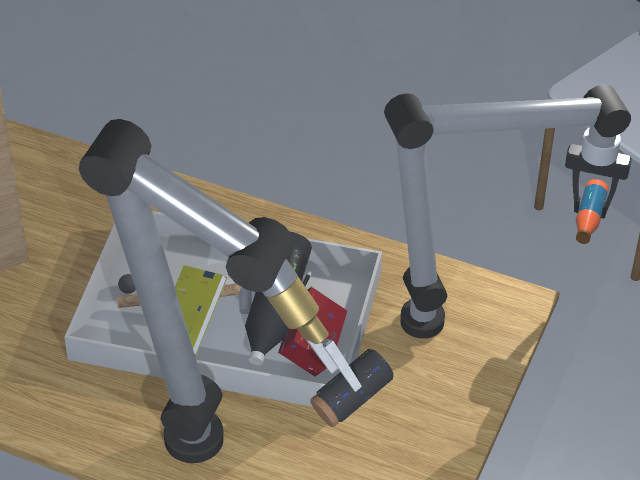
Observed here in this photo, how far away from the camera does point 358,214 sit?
204.10 inches

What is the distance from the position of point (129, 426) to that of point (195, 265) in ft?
1.522

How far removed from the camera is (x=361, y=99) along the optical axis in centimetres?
553.5

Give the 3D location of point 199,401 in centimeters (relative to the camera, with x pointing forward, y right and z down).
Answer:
(344.2, -23.9, 32.0)

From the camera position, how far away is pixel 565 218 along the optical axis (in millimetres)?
5180

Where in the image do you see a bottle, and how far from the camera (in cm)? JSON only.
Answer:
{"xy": [590, 209], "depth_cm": 367.4}

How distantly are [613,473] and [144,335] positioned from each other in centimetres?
144.7

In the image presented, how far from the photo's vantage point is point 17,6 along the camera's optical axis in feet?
19.156

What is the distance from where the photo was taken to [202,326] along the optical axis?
11.984ft

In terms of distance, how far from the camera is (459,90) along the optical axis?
5.568 m

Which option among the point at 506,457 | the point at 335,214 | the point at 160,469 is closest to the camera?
the point at 160,469

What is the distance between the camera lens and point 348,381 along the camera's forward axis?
3199mm

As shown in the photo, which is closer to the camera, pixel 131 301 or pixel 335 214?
pixel 131 301

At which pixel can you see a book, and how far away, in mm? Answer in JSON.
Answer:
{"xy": [198, 300], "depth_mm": 3684}

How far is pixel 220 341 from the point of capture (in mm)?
3749

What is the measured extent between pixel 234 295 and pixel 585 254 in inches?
61.94

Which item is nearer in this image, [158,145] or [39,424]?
[39,424]

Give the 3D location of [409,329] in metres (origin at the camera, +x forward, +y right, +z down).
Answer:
(3.753, 0.193, 0.193)

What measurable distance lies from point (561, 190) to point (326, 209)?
2.352ft
